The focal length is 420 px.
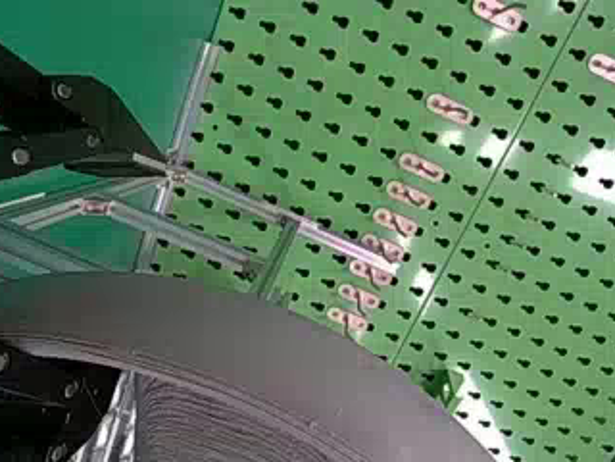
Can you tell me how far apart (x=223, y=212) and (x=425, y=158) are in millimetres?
344

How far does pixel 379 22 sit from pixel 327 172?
23.8 cm

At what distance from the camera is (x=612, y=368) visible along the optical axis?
2.393ft

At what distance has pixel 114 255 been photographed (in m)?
0.643

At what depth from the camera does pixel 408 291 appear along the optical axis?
721 millimetres

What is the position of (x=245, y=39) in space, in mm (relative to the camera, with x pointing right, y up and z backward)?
(-94, 292, -639)

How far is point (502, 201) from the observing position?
2.207 ft

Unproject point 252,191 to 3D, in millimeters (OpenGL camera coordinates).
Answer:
(-90, 66, -699)

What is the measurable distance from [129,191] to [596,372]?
857 millimetres

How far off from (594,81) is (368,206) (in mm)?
399

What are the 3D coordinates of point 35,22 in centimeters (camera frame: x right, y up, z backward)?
(-20.3, 15.7, -32.3)

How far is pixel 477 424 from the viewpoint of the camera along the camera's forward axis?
776 mm

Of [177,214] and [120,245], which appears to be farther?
[177,214]

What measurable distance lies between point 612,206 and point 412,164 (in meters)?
0.341

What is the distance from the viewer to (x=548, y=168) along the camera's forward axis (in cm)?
64.7

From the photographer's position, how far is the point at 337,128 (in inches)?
26.52

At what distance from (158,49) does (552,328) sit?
2.502ft

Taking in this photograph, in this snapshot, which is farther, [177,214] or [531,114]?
[177,214]

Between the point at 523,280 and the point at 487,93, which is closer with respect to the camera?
the point at 487,93

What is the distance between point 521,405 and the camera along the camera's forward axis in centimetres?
76.0

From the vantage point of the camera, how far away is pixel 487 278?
0.703 meters
